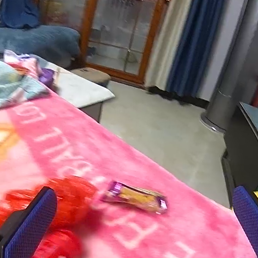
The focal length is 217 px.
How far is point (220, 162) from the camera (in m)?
1.46
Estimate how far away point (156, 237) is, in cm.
22.8
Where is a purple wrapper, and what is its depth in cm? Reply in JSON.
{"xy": [136, 197], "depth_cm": 24.9}
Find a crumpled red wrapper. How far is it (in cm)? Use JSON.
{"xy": [69, 198], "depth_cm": 18.2}
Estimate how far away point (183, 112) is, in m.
2.06
